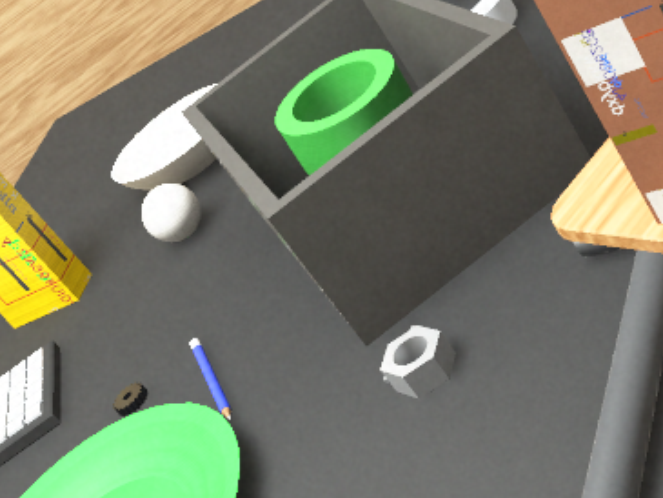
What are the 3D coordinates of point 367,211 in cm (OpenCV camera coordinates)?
(2.4, -2.4, 70.1)

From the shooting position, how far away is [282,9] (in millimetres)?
1446

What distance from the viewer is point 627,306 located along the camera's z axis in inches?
22.86

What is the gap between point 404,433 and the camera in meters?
0.645

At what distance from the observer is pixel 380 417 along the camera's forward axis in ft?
2.195

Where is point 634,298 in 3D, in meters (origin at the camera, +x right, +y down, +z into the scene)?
(0.162, 0.027, 0.579)

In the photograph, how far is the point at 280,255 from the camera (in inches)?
35.80

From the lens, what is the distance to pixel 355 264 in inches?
27.99

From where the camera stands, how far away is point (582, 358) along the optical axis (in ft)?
1.989

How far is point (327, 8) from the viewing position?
0.943m

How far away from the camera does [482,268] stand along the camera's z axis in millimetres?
728
